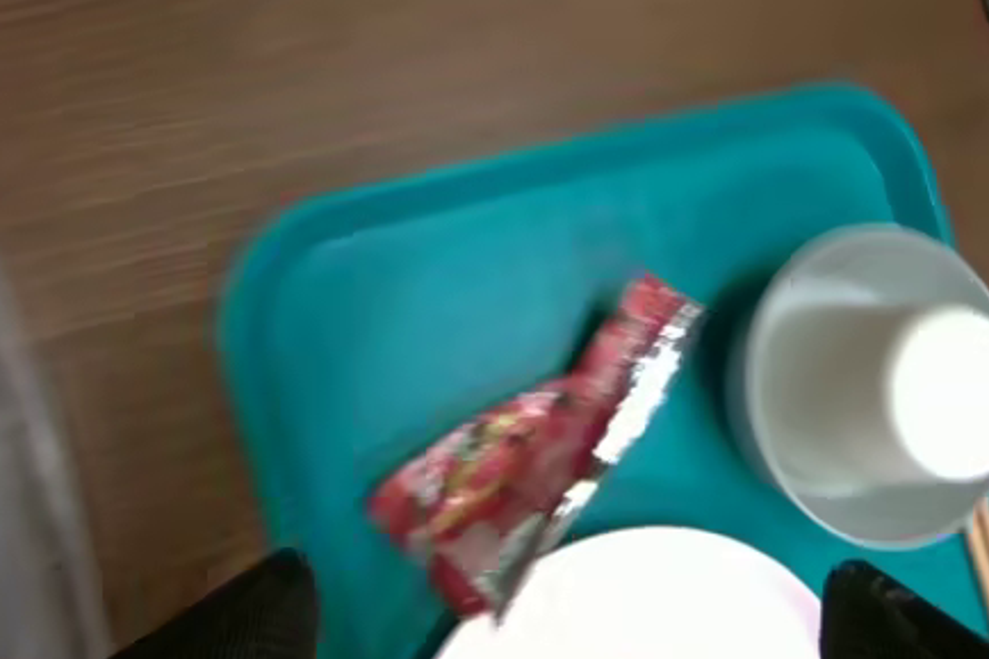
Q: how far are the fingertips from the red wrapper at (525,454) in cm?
Straight-line range from the fingertips to the red wrapper at (525,454): 18.2 cm.

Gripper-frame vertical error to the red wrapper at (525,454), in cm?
The up/down move of the end effector in its own frame that lines it up with the red wrapper at (525,454) is 9.2 cm down.

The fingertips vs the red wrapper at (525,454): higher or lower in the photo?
The fingertips are lower in the photo.

